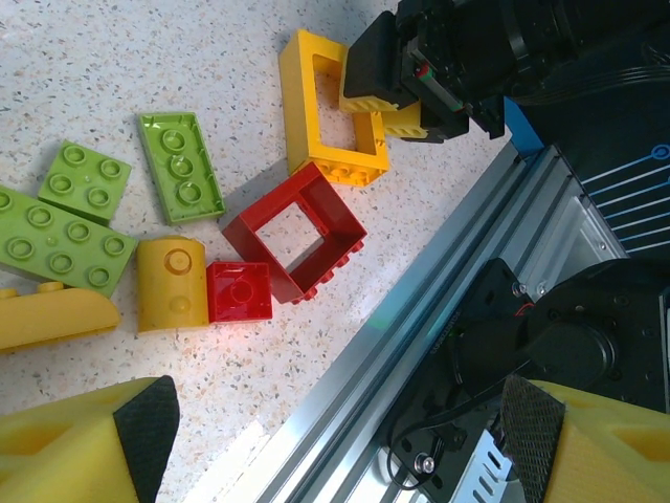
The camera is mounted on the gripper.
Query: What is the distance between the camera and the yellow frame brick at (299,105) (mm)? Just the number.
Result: 269
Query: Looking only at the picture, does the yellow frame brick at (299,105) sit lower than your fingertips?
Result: no
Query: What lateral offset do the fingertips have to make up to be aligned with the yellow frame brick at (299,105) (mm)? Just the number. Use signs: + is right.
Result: -28
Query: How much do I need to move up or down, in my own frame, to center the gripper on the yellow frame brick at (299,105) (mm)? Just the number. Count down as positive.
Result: -36
